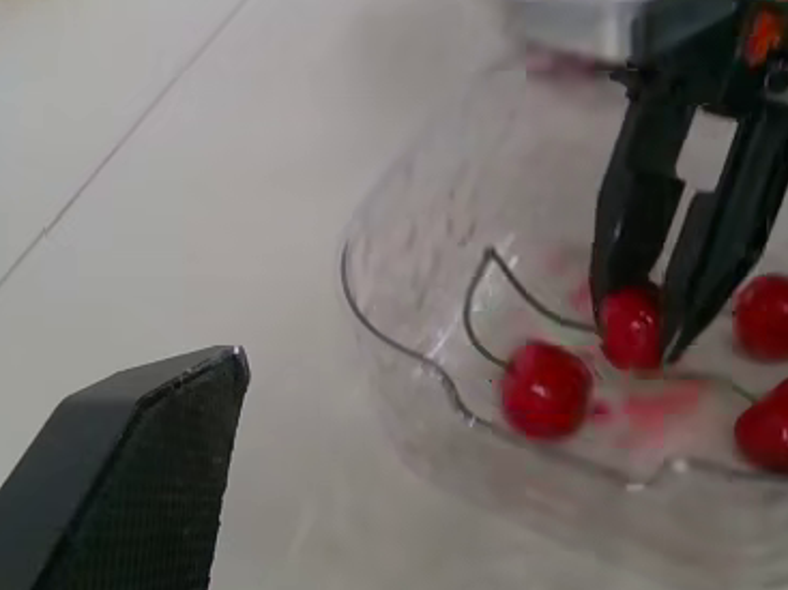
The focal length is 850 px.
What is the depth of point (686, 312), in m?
0.24
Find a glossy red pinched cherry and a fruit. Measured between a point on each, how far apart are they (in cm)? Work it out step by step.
Glossy red pinched cherry: at (546, 385), depth ≈ 24.7 cm
Fruit: at (784, 316), depth ≈ 25.8 cm
Difference in the image plane ≈ 7.7 cm
Depth difference = 25.8 − 24.7 = 1.1 cm
Straight-line distance = √(difference in the image plane² + depth difference²) = √(7.7² + 1.1²) = 7.8 cm
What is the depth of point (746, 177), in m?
0.21
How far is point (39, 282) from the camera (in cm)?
32.7
